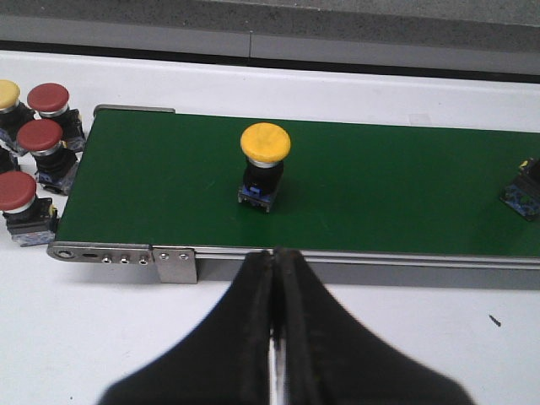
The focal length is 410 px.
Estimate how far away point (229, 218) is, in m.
0.353
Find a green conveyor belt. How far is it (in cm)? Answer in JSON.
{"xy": [364, 187], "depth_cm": 38.5}
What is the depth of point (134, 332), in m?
0.359
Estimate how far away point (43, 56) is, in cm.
54.5
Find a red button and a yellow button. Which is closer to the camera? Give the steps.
Red button: at (18, 185), depth ≈ 34.7 cm
Yellow button: at (265, 143), depth ≈ 31.0 cm
Compare the depths: 31.0 < 34.7
Closer to the camera: yellow button
